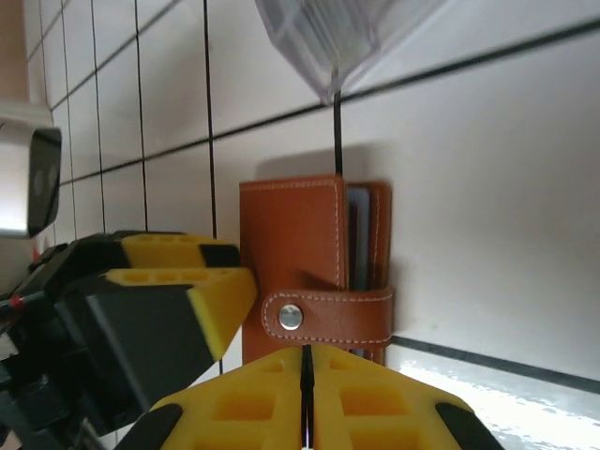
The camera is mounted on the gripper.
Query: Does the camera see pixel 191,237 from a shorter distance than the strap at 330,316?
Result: nope
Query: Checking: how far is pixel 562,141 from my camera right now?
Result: about 10.6 cm
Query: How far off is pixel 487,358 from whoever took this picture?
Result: about 12.4 cm
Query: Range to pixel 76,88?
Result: about 41.5 cm
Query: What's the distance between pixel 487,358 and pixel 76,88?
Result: about 47.4 cm
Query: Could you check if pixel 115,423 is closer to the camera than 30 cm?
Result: yep
